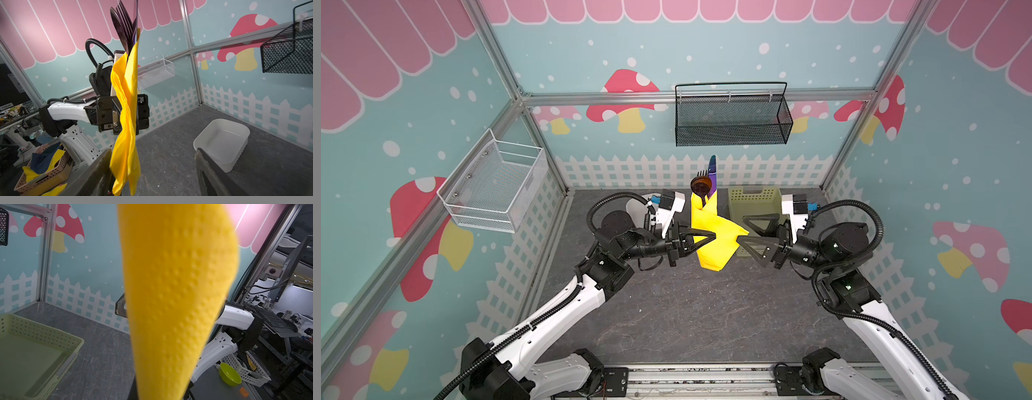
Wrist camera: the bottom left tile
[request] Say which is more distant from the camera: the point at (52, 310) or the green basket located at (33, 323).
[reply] the point at (52, 310)
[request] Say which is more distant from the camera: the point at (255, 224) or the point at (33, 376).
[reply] the point at (255, 224)
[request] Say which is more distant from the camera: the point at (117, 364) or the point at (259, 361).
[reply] the point at (259, 361)
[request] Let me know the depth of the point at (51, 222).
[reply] 573 millimeters
